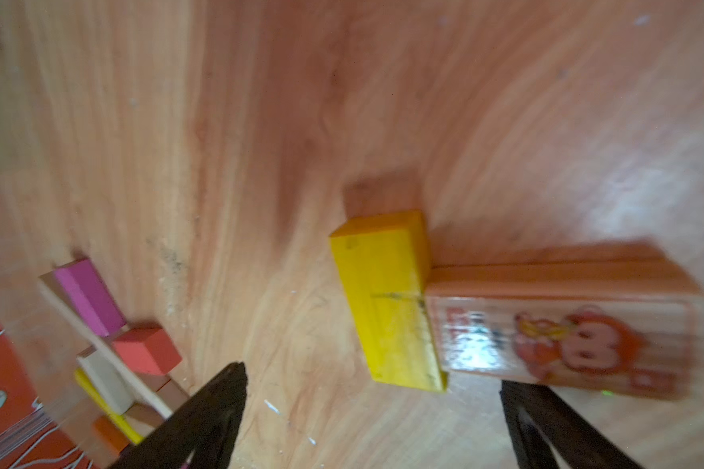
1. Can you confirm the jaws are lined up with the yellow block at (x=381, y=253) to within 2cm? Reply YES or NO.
NO
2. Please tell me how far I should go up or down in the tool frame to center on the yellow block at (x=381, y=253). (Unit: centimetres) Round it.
The up/down move of the end effector in its own frame that lines it up with the yellow block at (x=381, y=253) is 4cm up.
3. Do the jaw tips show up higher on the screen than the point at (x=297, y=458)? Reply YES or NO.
YES.
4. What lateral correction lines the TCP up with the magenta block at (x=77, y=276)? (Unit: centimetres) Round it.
24cm left to line up with the magenta block at (x=77, y=276).
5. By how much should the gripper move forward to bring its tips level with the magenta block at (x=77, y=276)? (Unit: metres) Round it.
Around 0.11m to go.
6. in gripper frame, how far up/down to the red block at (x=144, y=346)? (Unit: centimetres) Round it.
The TCP, moving up or down in the end effector's frame to center on the red block at (x=144, y=346), needs to go 8cm down.
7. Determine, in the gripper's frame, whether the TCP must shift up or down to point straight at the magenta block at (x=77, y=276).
In the tool frame, pointing straight at the magenta block at (x=77, y=276) requires the gripper to move down.
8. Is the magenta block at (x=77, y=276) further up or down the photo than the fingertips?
The magenta block at (x=77, y=276) is further up in the photo.
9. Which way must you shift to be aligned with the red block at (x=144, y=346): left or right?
Should be left.
